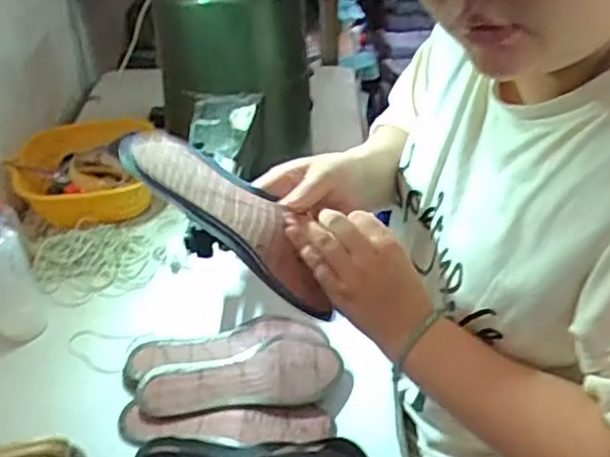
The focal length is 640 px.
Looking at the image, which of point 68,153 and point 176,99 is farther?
point 68,153

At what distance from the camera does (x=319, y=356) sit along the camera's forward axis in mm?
715

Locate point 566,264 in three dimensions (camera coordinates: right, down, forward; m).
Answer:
(0.185, 0.025, 0.455)

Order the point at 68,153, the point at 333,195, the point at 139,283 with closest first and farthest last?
the point at 333,195 < the point at 139,283 < the point at 68,153

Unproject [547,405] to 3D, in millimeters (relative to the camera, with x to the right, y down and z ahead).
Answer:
(182, 132, 482)

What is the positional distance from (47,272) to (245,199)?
1.455 feet

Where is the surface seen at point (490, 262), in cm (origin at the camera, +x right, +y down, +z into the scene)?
(15.0, 2.7, 51.9)

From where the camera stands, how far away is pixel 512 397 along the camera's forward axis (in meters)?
0.496

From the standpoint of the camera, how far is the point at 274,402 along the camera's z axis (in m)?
0.667

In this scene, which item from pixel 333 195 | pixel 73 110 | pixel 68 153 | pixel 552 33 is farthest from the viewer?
pixel 73 110

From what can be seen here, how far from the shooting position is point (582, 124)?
46.7cm

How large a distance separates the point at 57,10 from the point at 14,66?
0.178 m

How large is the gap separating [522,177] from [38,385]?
1.873ft

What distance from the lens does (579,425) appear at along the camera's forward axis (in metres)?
0.460

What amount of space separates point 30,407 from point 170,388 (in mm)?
178

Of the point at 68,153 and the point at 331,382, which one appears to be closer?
the point at 331,382

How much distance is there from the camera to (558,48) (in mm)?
434

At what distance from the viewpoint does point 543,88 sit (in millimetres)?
472

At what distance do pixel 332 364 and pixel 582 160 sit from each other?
372 millimetres

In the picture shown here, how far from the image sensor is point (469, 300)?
21.29 inches

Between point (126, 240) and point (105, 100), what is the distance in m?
0.472

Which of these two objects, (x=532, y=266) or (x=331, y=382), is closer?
(x=532, y=266)

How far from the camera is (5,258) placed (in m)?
0.711
